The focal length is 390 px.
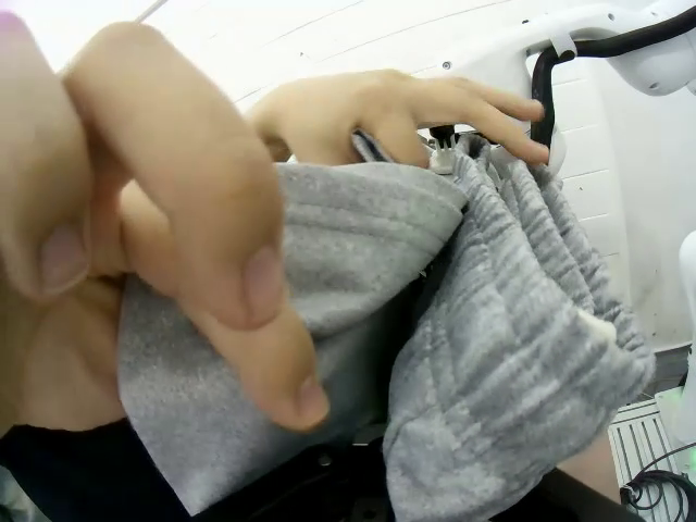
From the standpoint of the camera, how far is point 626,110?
3.441 ft

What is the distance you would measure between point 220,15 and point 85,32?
0.884 meters

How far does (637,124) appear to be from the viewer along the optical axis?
105.2 cm

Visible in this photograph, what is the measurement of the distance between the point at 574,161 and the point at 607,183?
15.3 centimetres

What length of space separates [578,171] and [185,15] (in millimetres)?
1617

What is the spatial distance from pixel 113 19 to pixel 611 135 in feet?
7.026

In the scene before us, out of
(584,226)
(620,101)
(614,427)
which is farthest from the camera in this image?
(584,226)

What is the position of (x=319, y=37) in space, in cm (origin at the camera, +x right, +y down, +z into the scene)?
(-9.4, -78.0, 118.3)

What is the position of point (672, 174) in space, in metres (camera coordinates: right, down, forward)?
(1.201, -0.340, 1.063)

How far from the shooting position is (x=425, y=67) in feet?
3.789

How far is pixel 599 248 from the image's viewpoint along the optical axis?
4.238 ft

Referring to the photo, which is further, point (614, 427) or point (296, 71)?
point (296, 71)

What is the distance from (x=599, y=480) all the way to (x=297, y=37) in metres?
1.452

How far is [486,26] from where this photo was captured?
40.94 inches

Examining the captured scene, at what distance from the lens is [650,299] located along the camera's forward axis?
4.186 feet

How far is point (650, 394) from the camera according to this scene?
4.053ft

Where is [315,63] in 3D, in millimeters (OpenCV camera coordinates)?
(-106, -700, 1231)

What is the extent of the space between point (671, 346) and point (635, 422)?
1114 mm

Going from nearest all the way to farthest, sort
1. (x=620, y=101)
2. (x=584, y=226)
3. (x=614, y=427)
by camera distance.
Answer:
(x=614, y=427) → (x=620, y=101) → (x=584, y=226)

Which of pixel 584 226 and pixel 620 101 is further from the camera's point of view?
pixel 584 226

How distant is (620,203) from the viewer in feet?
3.919

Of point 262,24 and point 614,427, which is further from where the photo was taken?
point 262,24

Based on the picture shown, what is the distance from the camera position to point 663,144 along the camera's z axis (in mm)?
1035
